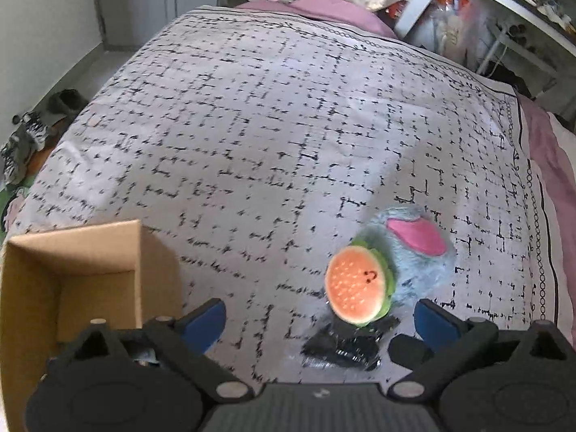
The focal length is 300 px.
Between the box and the bed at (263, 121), the lens is nearest to the box.
From the image, the width of the burger is estimated at 51 millimeters.
